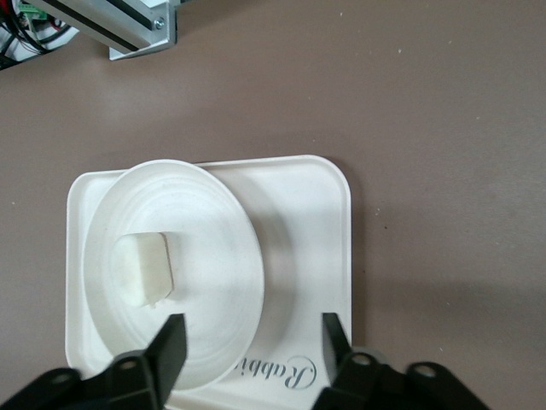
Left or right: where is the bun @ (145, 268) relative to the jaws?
Left
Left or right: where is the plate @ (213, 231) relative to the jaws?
Left
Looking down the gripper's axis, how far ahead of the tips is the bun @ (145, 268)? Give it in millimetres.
Approx. 114 millimetres
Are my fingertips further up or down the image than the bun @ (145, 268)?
Down
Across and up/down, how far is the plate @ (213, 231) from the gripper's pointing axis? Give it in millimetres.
Left by 42 millimetres / up by 23 millimetres
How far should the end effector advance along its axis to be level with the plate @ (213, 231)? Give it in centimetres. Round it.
Approx. 13 centimetres
